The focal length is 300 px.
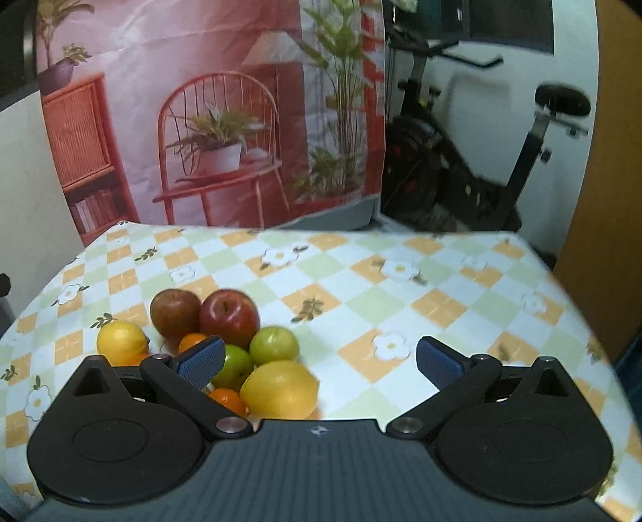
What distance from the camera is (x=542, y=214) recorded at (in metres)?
1.037

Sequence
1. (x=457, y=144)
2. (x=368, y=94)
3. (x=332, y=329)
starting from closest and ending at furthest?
(x=332, y=329) → (x=368, y=94) → (x=457, y=144)

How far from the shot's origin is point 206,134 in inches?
32.53

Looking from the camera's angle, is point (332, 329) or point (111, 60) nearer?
point (332, 329)

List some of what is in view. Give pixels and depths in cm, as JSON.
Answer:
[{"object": "big lemon", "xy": [280, 390], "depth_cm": 21.5}, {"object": "tabletop", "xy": [401, 289], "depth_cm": 37.9}, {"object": "darker apple", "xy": [175, 311], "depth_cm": 28.9}, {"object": "red apple", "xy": [230, 317], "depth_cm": 28.3}]

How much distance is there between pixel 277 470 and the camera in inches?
1.69

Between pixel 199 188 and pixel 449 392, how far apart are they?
979mm

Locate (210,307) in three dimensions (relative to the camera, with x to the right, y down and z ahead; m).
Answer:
(-0.111, 0.044, 0.292)

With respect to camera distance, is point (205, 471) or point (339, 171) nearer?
point (205, 471)

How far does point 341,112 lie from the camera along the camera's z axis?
3.477 ft

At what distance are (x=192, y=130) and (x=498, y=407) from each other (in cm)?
96.4

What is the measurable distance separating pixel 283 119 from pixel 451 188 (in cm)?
74.1

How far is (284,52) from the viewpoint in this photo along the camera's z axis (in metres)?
0.819

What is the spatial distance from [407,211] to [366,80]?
0.644 metres

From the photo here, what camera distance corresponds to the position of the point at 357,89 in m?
1.038

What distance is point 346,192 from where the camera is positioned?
1.256 meters

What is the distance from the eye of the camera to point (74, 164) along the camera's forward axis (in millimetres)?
608

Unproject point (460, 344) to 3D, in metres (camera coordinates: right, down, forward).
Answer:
(0.155, 0.087, 0.296)
